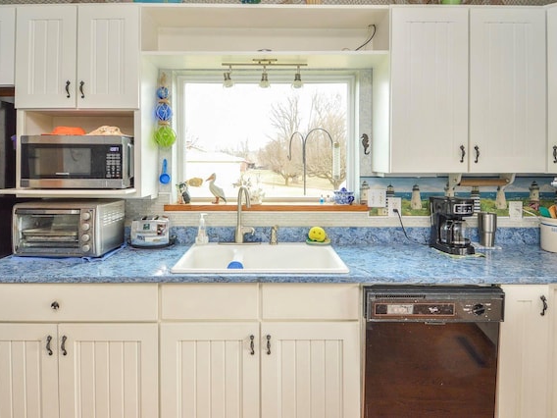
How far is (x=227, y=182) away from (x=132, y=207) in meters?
0.60

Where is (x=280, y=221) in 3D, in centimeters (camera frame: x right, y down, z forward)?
(2, 7, 234)

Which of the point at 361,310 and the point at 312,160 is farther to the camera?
the point at 312,160

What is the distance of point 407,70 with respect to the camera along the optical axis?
6.47 feet

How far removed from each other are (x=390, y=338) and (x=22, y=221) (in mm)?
1860

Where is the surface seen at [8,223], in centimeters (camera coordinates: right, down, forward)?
(-144, 8, 205)

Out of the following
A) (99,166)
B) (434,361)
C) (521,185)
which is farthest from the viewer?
(521,185)

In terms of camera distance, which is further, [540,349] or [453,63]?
[453,63]

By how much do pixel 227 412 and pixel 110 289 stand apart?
738 mm

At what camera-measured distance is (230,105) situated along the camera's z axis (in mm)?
2478

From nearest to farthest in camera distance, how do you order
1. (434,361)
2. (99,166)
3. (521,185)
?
(434,361)
(99,166)
(521,185)

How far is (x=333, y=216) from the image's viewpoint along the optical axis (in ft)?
7.64

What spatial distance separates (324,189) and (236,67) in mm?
934

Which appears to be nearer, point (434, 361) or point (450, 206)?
point (434, 361)

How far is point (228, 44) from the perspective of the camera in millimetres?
2318

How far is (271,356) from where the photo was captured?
5.47 feet

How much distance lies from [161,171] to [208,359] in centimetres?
119

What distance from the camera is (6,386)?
5.47ft

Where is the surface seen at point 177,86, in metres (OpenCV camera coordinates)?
(-0.63, -0.77, 2.42)

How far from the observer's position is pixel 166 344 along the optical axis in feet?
5.47

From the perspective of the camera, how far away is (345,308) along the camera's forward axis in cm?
166

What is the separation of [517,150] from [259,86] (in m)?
1.50

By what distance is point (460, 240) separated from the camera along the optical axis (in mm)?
2073
